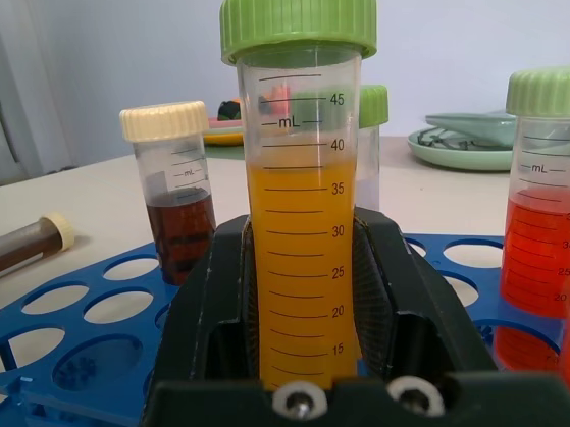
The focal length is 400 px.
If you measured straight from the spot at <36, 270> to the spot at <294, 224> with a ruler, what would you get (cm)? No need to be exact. 30 cm
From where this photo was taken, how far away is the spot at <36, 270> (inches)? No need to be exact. 12 in
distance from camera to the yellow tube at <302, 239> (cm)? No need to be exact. 9 cm
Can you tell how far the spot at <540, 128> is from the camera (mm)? 125 mm
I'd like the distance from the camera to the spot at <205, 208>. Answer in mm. 166 mm
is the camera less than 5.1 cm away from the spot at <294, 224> no
